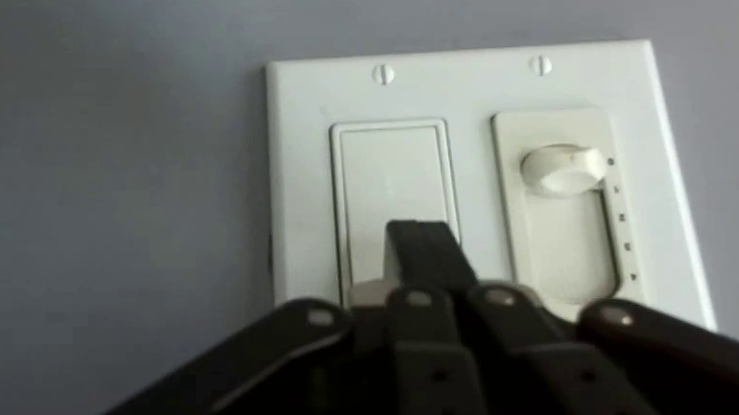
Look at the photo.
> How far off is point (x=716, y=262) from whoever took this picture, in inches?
The camera is 8.0 in from point (x=716, y=262).
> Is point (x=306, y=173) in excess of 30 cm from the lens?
Nope
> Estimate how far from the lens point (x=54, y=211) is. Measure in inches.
Approximately 7.4 in.
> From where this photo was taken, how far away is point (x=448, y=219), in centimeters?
I'd estimate 19.2 cm.
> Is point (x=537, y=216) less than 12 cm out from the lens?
Nope
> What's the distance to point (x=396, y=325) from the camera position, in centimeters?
I'd estimate 11.9 cm.
